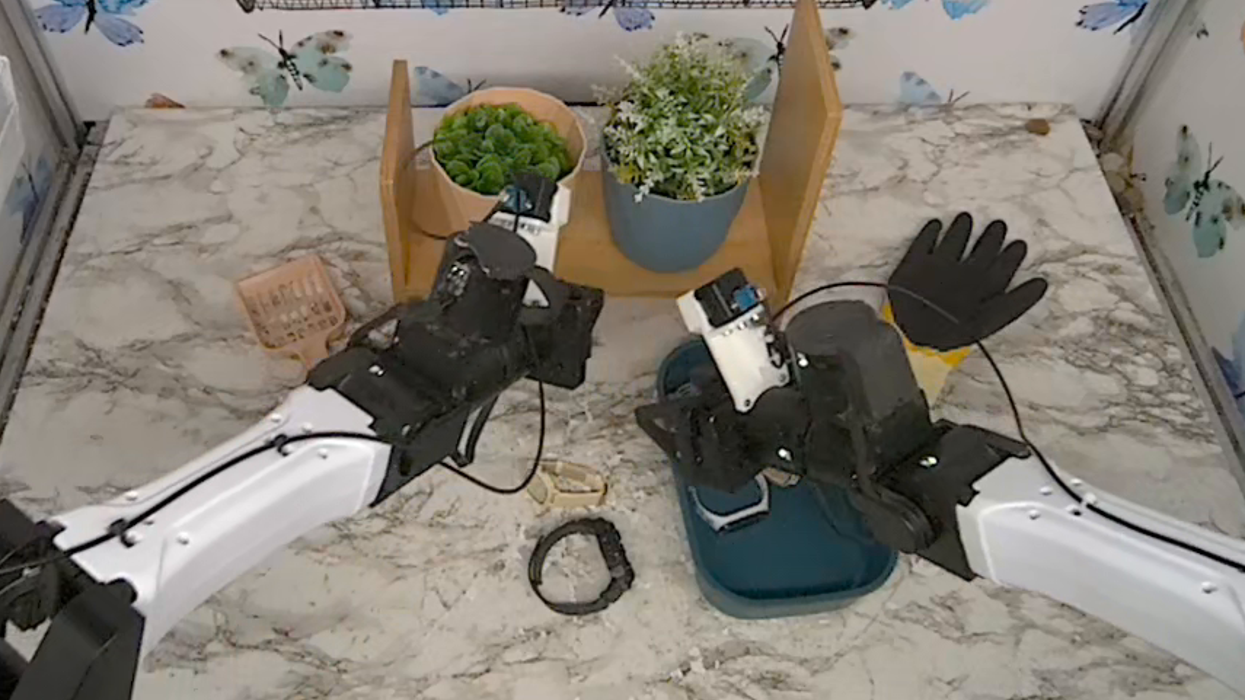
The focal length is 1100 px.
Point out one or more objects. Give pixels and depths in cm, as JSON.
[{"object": "black watch", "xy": [621, 579], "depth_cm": 86.8}]
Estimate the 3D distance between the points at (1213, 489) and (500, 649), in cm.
63.1
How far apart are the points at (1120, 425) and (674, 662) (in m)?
0.47
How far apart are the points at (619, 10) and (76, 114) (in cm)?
62.5
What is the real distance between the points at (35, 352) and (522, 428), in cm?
47.4
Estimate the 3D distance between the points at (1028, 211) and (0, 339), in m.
1.07
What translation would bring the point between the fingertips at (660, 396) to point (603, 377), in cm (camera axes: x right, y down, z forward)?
-3.4, 0.6, 16.2
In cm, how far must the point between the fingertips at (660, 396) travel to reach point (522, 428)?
18.2
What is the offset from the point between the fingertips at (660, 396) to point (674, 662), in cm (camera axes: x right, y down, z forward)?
1.2, 21.1, 0.9
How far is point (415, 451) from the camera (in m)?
0.63
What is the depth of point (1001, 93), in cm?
124.0
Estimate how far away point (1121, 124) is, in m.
1.23
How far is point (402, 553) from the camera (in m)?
0.92
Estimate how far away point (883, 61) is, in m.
1.22
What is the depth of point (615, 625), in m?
0.88
